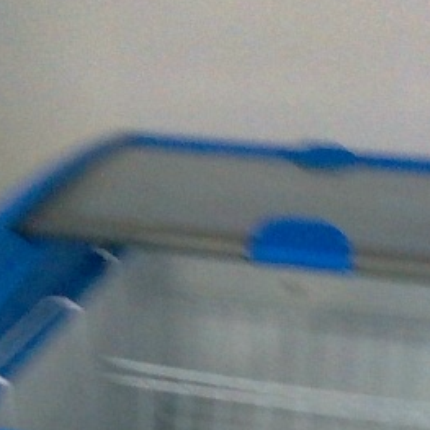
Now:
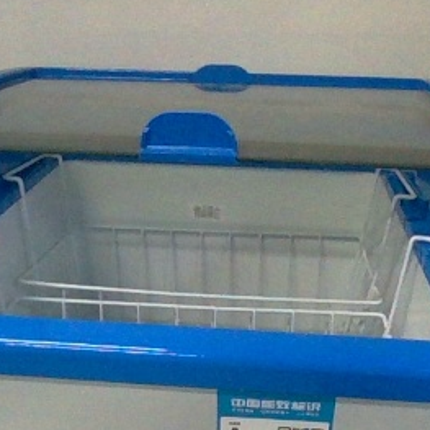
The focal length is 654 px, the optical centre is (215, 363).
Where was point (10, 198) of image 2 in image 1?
[102, 278]
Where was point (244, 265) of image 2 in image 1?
[331, 346]
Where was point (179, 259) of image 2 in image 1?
[264, 333]
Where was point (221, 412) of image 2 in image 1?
out of view
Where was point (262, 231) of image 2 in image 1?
[353, 314]
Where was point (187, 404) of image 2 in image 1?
out of view
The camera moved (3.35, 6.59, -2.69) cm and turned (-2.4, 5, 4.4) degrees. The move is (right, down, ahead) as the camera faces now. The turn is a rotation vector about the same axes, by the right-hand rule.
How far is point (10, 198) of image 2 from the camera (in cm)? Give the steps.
Match in image 1: (102, 278)
Lens distortion: small
Corrected for the turn = (102, 278) rotated by (2.4, -5, -4.4) degrees = (34, 259)
Parallax in y = 259 - 198 = 61 px
Pixels from centre = 259 - 363 = -104 px
Depth = (focal length * move down - pixels from centre * move ahead) / parallax = (654 * 6.59 - (-104) * (-2.69)) / 61 = (4309.86 - 279.76) / 61 = 4030.1 / 61 = 66.1 cm
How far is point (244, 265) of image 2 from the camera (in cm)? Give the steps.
Match in image 1: (331, 346)
Lens distortion: small
Corrected for the turn = (331, 346) rotated by (2.4, -5, -4.4) degrees = (270, 312)
Parallax in y = 312 - 265 = 47 px
Pixels from centre = 312 - 363 = -51 px
Depth = (focal length * move down - pixels from centre * move ahead) / parallax = (654 * 6.59 - (-51) * (-2.69)) / 47 = (4309.86 - 137.19) / 47 = 4172.67 / 47 = 88.8 cm
